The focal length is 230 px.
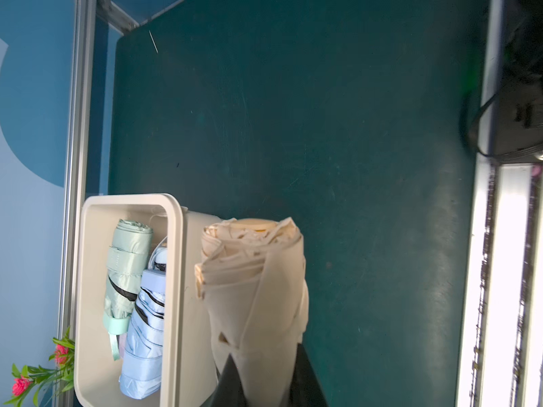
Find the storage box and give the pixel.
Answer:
[174,247]

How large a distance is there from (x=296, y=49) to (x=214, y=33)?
17.9 cm

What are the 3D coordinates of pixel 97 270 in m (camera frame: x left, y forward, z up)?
(0.269, 0.341, -0.097)

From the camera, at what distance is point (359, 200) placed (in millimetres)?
292

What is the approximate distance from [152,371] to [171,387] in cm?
7.8

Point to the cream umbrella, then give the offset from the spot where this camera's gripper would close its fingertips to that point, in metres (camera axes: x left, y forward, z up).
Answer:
(251, 281), offset (0.004, -0.027, 0.035)

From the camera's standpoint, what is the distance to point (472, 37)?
0.26 meters

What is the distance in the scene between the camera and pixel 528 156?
221mm

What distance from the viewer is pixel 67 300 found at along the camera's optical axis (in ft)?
1.58

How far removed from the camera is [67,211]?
1.612ft

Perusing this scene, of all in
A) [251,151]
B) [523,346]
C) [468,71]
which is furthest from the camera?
[251,151]

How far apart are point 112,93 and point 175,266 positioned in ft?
1.80

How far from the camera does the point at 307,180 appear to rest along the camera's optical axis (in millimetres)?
326

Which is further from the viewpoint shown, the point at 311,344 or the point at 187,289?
the point at 311,344

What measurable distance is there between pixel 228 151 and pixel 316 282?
24.5 cm

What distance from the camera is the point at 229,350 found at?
0.07m

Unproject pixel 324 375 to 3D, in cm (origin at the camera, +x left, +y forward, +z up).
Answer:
(-7.1, 29.3, -21.6)

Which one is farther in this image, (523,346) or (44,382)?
(44,382)

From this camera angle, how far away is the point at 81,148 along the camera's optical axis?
1.658 feet
